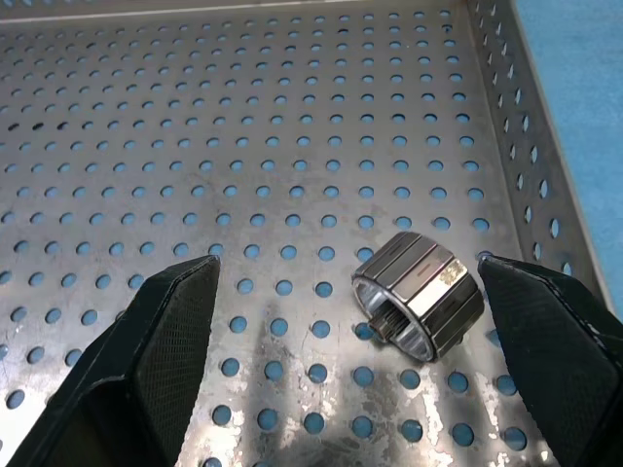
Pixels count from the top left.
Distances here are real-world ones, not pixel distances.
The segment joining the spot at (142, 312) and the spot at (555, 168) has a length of 0.121 metres.
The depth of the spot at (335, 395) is 0.119 metres.
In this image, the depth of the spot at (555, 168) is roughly 0.116 metres.
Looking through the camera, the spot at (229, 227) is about 0.155 metres away.
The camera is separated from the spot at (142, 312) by 0.069 metres.
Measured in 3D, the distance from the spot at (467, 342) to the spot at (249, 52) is 0.187 metres.
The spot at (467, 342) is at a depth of 0.123 metres.
